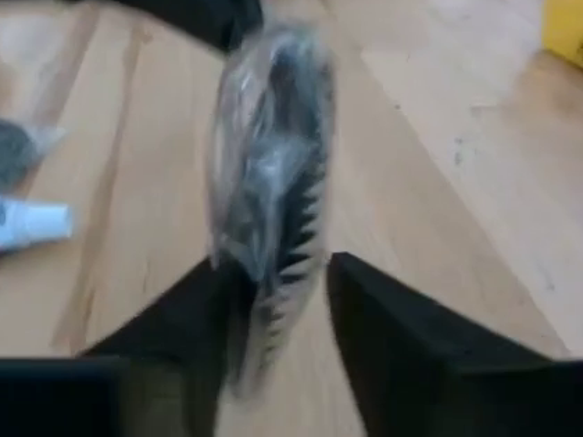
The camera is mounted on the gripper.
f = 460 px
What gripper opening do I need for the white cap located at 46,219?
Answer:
roughly 22mm
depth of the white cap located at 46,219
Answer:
Approximately 210mm.
